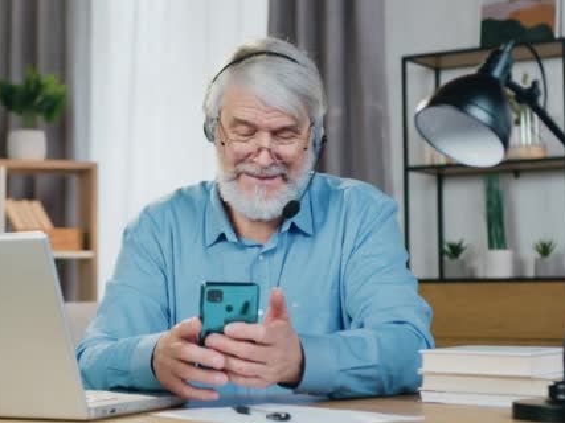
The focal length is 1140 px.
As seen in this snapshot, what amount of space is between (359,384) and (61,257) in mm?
2880

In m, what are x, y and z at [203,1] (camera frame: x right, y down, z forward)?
(-0.33, -0.87, 4.69)

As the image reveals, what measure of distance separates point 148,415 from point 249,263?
2.21 feet

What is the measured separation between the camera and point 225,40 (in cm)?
461

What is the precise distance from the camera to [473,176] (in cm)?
427

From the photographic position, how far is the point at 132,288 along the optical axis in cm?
222

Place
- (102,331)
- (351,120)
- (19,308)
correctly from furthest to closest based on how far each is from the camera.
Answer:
(351,120), (102,331), (19,308)

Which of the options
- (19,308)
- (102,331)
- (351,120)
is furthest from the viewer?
(351,120)

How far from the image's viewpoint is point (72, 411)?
4.98ft

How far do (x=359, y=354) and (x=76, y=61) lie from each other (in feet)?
11.3

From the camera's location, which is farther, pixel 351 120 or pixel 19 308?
pixel 351 120

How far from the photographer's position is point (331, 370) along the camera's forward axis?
179cm

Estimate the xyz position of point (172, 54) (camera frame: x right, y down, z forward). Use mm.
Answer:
(-462, -659, 4765)

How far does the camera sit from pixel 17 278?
146cm

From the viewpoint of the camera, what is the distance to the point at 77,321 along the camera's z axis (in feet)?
8.87

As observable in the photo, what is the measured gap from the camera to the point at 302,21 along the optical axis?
4298 mm

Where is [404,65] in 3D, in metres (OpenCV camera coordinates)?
(0.45, -0.54, 4.19)

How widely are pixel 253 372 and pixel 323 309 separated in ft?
1.88

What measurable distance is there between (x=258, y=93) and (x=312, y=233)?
0.30 m

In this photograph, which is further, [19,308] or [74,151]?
[74,151]

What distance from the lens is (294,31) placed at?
4387 millimetres

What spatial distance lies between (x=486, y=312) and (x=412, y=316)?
6.33 feet

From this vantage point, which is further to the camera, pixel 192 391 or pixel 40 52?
pixel 40 52
